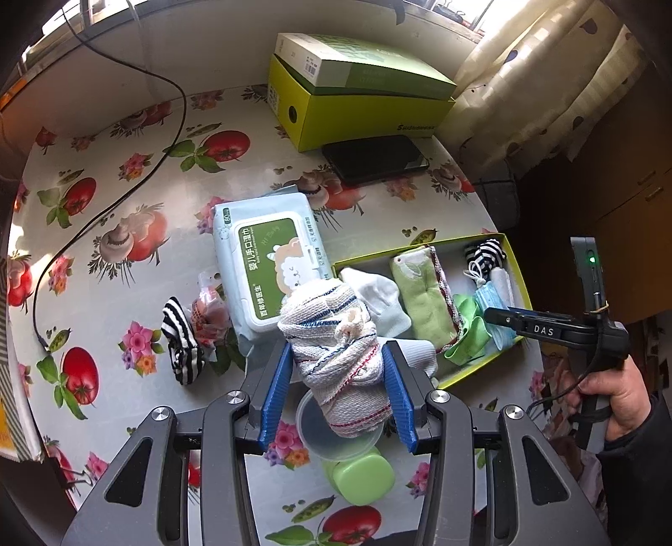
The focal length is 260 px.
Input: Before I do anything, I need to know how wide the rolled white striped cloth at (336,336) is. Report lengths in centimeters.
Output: 4.0 cm
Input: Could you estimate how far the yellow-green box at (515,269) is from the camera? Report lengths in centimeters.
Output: 32.2 cm
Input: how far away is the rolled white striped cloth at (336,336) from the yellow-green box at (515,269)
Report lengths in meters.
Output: 0.347 m
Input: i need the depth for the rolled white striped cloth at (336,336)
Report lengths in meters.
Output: 0.112 m
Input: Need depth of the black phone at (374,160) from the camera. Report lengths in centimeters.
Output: 34.0 cm
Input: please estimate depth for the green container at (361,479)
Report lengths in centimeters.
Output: 16.5 cm
